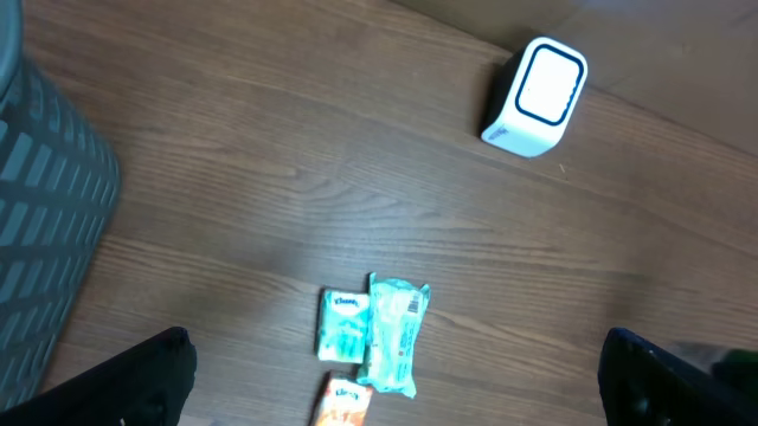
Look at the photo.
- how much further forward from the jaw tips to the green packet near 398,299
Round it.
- 28 cm
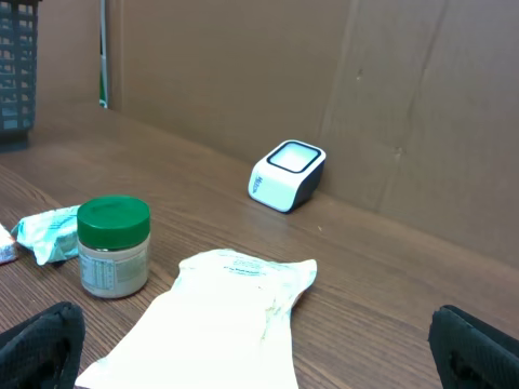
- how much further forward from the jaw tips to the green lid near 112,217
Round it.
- 21 cm
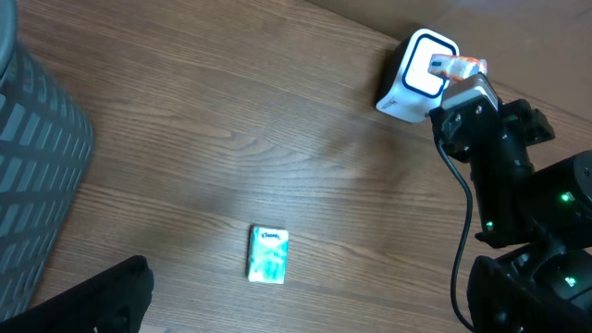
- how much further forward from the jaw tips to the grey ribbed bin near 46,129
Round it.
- 16 cm
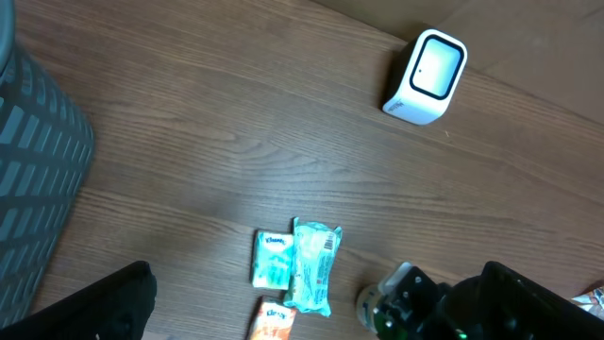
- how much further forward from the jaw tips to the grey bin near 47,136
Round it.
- 18 cm
